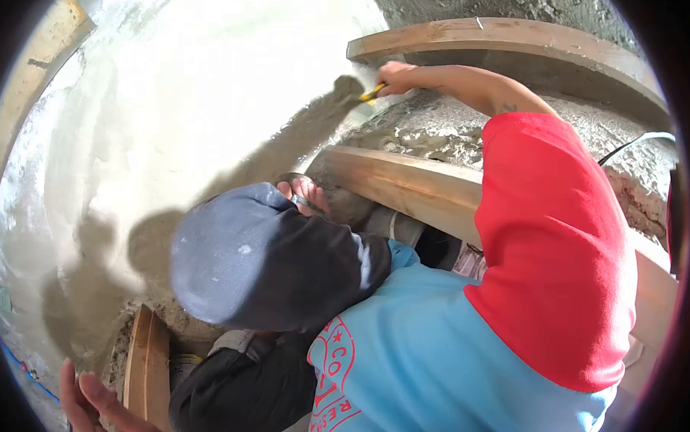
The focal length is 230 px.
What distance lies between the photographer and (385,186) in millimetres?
440

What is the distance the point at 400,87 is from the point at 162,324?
0.857 metres

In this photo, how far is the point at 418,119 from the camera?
479 millimetres

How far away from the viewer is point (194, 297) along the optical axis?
14.1cm

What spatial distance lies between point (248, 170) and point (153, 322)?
0.502 metres

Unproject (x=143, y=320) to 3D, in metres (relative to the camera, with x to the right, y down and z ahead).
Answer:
(-0.520, 0.269, 0.378)

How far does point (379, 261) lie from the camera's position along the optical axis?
13.64 inches

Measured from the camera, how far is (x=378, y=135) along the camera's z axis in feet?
1.721

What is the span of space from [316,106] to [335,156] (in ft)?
0.491

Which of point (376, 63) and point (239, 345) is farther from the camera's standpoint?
point (376, 63)

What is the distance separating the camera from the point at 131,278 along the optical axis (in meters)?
0.400

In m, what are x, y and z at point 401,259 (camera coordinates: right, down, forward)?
(0.107, 0.081, 0.423)

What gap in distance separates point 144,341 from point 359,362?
21.30 inches

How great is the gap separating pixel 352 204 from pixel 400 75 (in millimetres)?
354

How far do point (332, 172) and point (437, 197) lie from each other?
1.116ft

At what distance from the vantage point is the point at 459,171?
0.293 m

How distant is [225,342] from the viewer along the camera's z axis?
11.17 inches

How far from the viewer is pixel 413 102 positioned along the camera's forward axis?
605mm

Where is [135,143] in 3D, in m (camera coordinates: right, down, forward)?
(-0.571, -0.208, 0.413)
